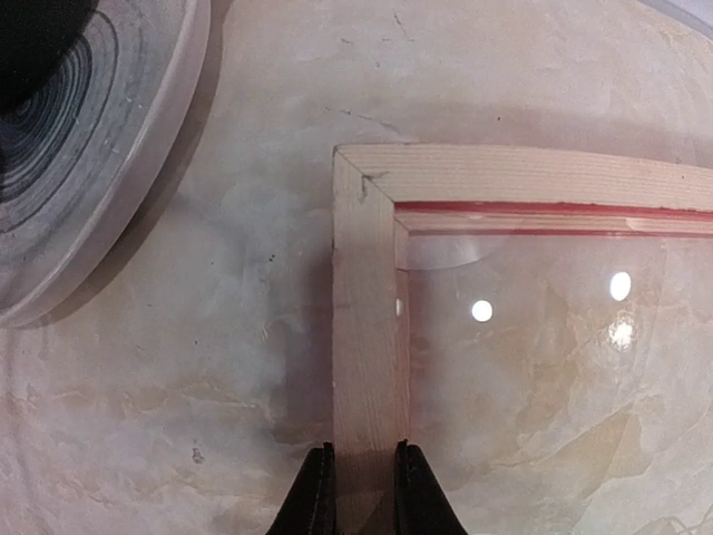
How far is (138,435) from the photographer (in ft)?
0.363

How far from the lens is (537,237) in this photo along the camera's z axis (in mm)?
111

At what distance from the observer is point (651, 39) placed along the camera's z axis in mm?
116

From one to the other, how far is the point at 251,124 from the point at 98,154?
2.15 inches

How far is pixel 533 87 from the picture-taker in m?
0.116

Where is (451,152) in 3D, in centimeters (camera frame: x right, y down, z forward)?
(2.3, -2.8, 9.1)

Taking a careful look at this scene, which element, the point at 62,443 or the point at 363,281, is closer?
the point at 363,281

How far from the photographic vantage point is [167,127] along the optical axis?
0.326 feet

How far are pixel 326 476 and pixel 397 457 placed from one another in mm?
19

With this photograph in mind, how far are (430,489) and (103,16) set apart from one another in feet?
0.651

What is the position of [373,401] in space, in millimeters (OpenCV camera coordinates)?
(4, 31, 87)

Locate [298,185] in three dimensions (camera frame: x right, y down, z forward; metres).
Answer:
(-0.018, -0.025, 0.116)

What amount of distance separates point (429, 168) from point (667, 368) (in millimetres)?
109

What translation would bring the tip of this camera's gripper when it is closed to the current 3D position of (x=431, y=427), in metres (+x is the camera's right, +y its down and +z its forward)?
(0.020, -0.004, 0.013)

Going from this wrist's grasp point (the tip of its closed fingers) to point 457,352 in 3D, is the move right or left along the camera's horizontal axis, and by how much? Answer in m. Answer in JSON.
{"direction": "right", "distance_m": 0.027}

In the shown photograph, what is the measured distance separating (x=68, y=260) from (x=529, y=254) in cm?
13.4

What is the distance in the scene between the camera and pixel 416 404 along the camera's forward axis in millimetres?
108

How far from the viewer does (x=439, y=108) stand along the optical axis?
11.6 cm

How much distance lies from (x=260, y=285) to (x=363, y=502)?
0.068 meters

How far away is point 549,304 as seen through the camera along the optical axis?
109 mm

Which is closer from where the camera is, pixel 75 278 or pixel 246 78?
pixel 75 278

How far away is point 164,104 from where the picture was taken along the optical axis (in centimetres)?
9.4

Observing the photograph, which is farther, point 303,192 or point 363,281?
point 303,192

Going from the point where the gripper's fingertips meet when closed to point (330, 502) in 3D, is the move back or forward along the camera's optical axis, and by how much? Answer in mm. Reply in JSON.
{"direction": "back", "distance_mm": 26}

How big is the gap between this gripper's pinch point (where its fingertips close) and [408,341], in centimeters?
3.6
